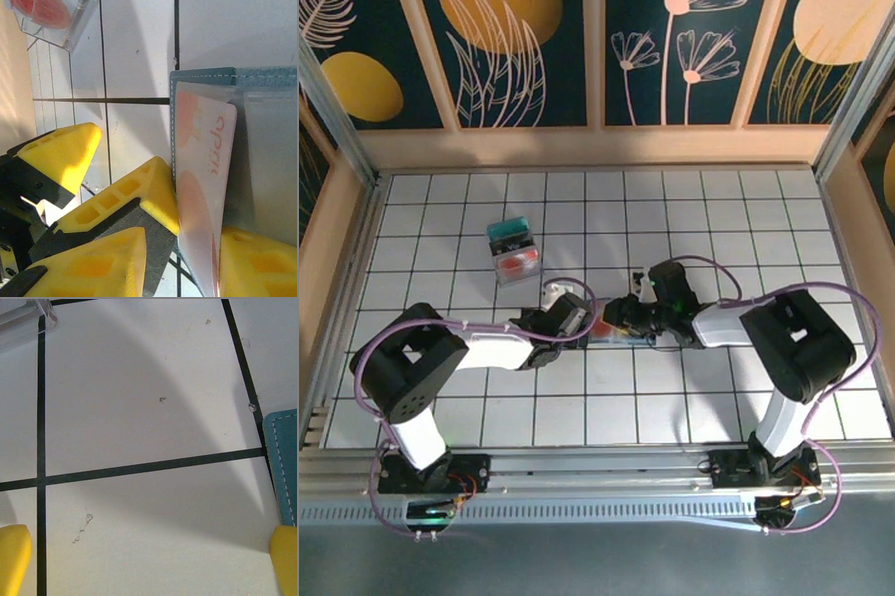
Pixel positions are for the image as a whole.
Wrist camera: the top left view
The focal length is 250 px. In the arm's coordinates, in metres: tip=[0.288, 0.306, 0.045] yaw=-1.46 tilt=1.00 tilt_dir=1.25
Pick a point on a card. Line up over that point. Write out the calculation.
Card: pixel (202, 175)
Where the gripper would land: (198, 232)
Offset right in the image: about 0.005 m
Offset up in the image: about 0.024 m
Image right, in the arm's axes = (cos(yaw), sin(yaw)) = (cos(-1.46), sin(-1.46)) = (0.111, -0.994)
Image up, in the arm's axes = (-sin(yaw), cos(yaw)) = (0.994, 0.111)
Move = offset right * image right + offset up * image up = 0.005 * (0.111, -0.994) + 0.024 * (0.994, 0.111) = (0.024, -0.002) m
New position = tip + move = (0.288, 0.306) + (0.024, -0.002) = (0.312, 0.304) m
Distance to move = sqrt(0.024^2 + (-0.002)^2) = 0.024 m
Lined up before the move (within 0.02 m)? 0.024 >= 0.02, so no
